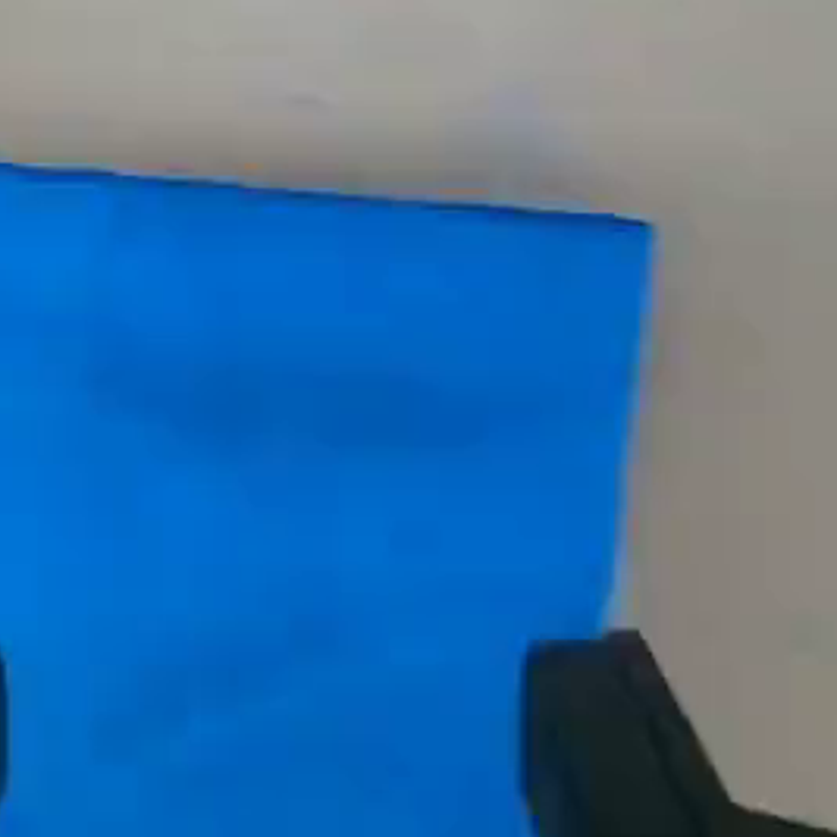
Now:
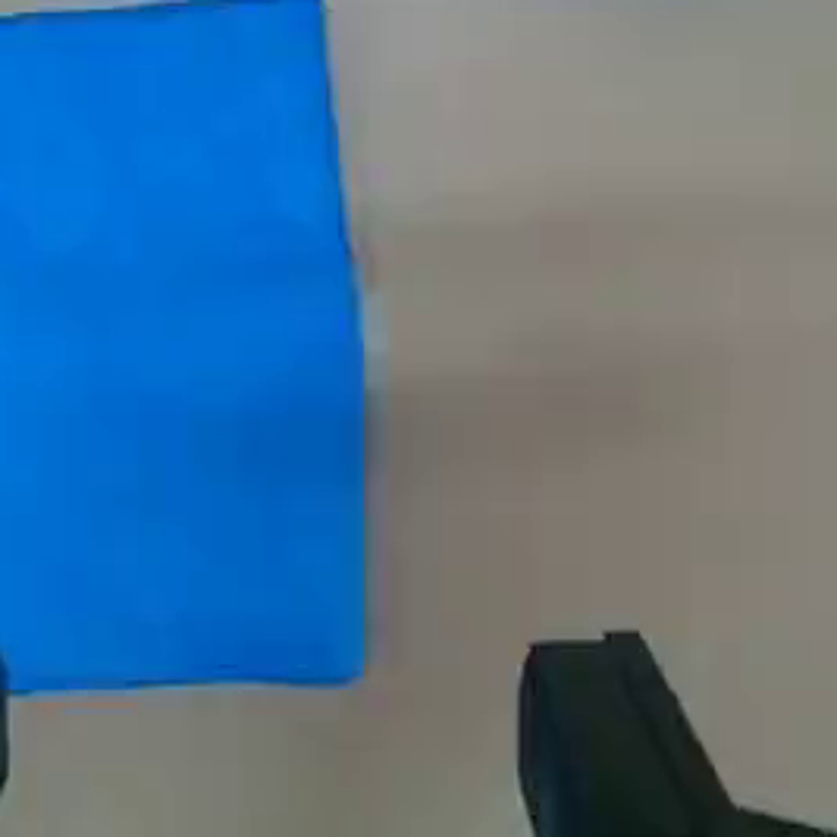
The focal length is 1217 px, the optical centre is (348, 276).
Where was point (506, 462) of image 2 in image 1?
[733, 754]
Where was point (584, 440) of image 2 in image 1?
[822, 744]
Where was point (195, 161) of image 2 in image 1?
[471, 384]
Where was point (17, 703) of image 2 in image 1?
out of view
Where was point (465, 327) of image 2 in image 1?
[723, 606]
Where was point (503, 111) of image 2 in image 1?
[816, 383]
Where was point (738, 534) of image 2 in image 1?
out of view
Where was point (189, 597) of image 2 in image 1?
out of view
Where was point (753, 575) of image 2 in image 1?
out of view
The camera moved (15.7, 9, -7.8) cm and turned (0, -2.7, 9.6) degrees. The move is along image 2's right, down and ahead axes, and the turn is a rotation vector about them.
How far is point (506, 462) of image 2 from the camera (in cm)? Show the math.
Match in image 1: (733, 754)
Lens distortion: small
Corrected for the turn = (733, 754) rotated by (0, 2.7, -9.6) degrees = (873, 685)
Parallax in x = 873 − 506 = 367 px
Pixels from centre = 873 − 348 = 525 px
Depth = (focal length × move right − pixels from centre × move ahead) / parallax = (1217 × 15.7 − 525 × (-7.8)) / 367 = (19106.9 − (-4095)) / 367 = 23201.9 / 367 = 63.2 cm
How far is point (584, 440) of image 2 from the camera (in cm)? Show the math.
Match in image 1: (822, 744)
Lens distortion: small
Corrected for the turn = (822, 744) rotated by (0, 2.7, -9.6) degrees = (963, 662)
Parallax in x = 963 − 584 = 379 px
Pixels from centre = 963 − 348 = 615 px
Depth = (focal length × move right − pixels from centre × move ahead) / parallax = (1217 × 15.7 − 615 × (-7.8)) / 379 = (19106.9 − (-4797)) / 379 = 23903.9 / 379 = 63.1 cm
